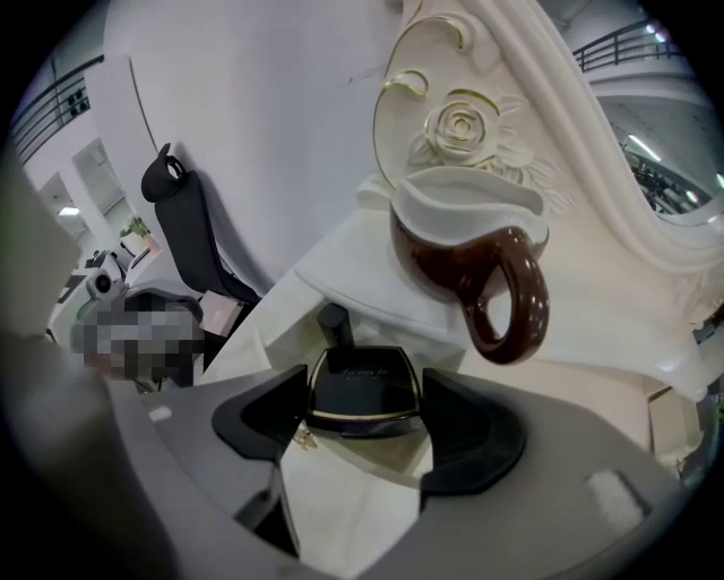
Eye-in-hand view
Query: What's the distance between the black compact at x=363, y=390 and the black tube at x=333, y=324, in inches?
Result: 2.0 in
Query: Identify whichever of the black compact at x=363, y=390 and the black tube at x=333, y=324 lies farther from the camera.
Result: the black tube
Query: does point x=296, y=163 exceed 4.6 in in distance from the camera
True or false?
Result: true
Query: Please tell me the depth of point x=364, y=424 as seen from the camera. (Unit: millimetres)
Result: 82 mm
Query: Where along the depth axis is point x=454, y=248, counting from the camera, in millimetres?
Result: 68 mm
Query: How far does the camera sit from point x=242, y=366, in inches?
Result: 7.4 in
